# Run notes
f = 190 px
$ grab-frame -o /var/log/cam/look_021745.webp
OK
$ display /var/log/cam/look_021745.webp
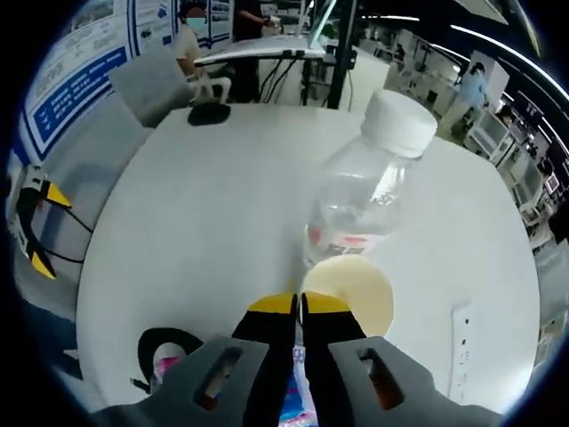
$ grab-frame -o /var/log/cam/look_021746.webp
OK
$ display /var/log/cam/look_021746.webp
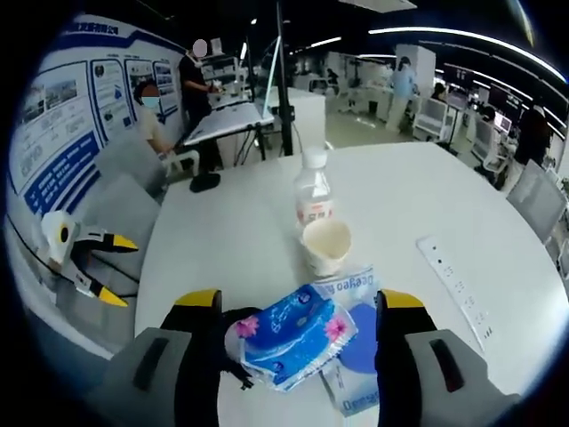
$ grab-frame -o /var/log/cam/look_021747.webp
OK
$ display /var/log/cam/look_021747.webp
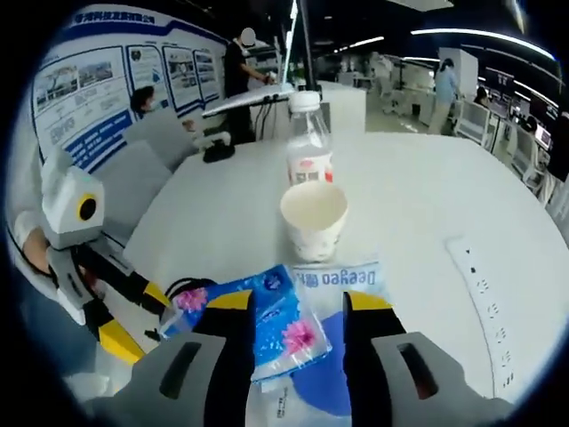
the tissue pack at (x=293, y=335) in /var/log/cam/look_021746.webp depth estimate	18.2 centimetres
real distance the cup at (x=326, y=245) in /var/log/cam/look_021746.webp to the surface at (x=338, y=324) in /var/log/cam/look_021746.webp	11.1 centimetres
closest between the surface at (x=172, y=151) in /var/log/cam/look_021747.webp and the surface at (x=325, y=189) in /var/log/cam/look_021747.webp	the surface at (x=325, y=189) in /var/log/cam/look_021747.webp
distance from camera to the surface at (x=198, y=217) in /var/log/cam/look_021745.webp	21.9 centimetres
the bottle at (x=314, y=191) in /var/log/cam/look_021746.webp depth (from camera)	25.5 centimetres
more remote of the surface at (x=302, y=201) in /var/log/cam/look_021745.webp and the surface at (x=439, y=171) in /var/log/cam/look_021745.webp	the surface at (x=439, y=171) in /var/log/cam/look_021745.webp
